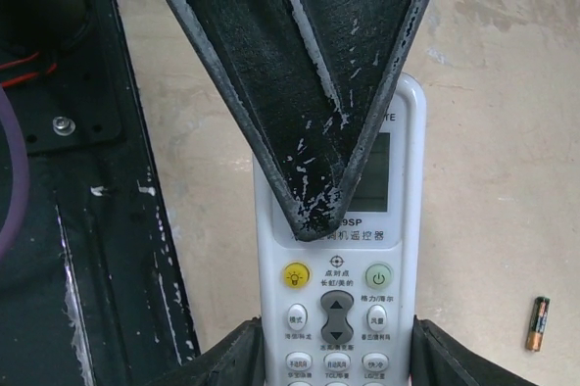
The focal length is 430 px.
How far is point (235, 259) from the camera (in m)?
0.299
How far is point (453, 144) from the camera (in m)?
0.357
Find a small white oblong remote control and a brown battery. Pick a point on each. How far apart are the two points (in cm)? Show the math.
Small white oblong remote control: pixel (335, 279), depth ≈ 13.0 cm
Brown battery: pixel (543, 303), depth ≈ 33.1 cm
Gap across the image ≈ 16.2 cm
Depth gap = 33.1 - 13.0 = 20.1 cm
Total distance = √(gap across the image² + depth gap²) = √(16.2² + 20.1²) = 25.8 cm
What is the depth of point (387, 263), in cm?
12.9
